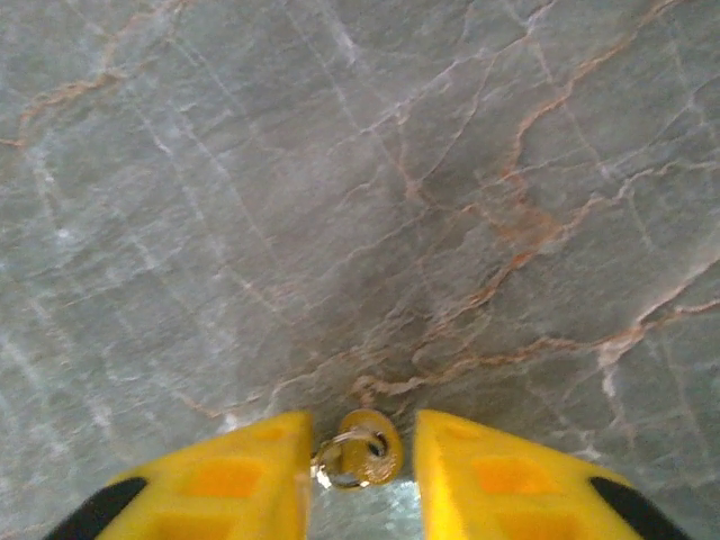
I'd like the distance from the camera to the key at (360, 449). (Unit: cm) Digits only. 9.2
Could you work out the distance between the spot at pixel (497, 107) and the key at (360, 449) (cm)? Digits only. 7.3
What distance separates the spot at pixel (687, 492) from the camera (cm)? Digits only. 8.3
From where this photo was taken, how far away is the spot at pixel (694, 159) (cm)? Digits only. 7.5
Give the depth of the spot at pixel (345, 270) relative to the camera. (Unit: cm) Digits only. 9.0
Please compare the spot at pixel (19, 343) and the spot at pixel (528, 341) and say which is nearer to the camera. spot at pixel (528, 341)
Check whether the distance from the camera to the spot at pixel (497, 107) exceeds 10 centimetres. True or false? False.
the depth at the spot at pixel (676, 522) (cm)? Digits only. 8.4
